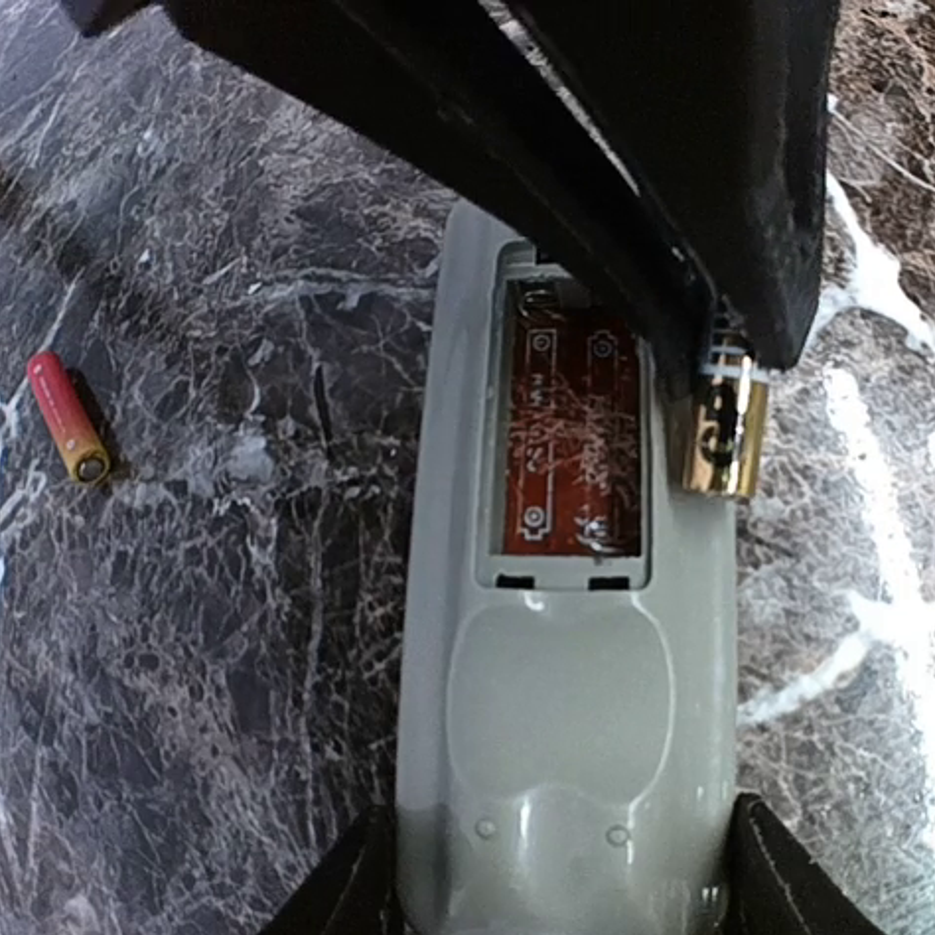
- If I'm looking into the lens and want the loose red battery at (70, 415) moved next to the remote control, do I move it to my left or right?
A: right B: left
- B: left
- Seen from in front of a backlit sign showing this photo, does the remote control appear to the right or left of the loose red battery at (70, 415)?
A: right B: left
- A: right
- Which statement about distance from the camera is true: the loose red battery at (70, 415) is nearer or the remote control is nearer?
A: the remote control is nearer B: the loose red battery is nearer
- A: the remote control is nearer
